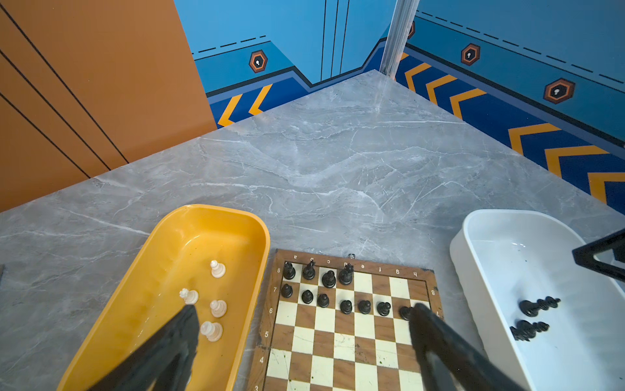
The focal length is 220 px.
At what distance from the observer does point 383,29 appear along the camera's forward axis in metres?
0.66

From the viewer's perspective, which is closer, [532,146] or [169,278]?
[169,278]

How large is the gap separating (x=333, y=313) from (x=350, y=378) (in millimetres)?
65

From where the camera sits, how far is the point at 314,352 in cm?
26.6

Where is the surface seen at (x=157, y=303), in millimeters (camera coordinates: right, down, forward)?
(-204, 145, 304)

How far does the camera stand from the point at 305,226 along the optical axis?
38.2 cm

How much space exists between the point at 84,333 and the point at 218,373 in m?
0.19

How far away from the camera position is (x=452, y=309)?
31.0 cm

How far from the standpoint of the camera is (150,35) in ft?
1.23

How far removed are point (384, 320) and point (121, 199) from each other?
1.602 feet

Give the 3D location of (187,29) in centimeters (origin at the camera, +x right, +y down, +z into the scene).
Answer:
(-21.3, -27.5, 39.9)

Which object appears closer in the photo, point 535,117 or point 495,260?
point 495,260

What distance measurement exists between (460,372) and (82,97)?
564 millimetres

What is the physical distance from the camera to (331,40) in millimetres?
581

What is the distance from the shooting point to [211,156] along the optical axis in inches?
18.84

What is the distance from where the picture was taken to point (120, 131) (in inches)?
17.23

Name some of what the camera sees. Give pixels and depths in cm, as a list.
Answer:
- yellow tray (209,209): 32.5 cm
